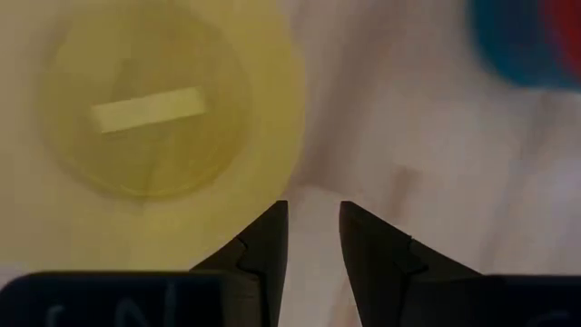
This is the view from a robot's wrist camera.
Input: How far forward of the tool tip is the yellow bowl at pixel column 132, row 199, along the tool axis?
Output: ~23 mm.
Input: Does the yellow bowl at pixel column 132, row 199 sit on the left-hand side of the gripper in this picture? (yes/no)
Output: Yes.
